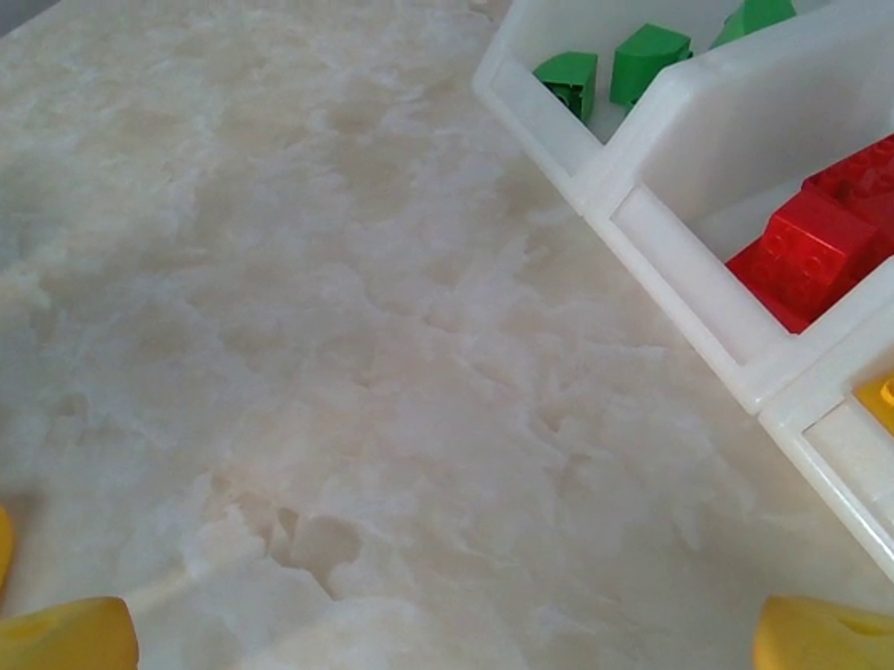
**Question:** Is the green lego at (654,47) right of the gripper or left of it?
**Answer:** Hmm, right.

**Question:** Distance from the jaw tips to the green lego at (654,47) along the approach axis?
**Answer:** 32 cm from the fingertips.

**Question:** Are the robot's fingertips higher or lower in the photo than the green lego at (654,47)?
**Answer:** The robot's fingertips are lower in the photo.

